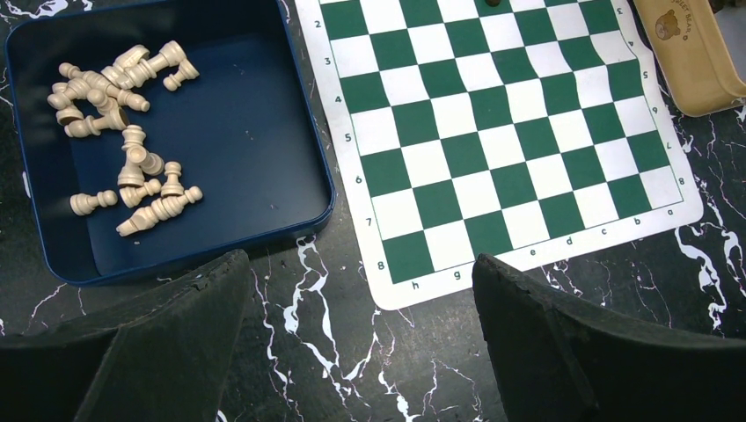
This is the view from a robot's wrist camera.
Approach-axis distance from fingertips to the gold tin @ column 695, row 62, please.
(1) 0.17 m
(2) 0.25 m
2
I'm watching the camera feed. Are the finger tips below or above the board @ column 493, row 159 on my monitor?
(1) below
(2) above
1
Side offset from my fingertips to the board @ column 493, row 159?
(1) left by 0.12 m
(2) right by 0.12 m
2
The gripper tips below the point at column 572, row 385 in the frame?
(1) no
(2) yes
1
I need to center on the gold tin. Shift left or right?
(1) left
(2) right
2
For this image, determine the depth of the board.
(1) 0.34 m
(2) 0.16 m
1
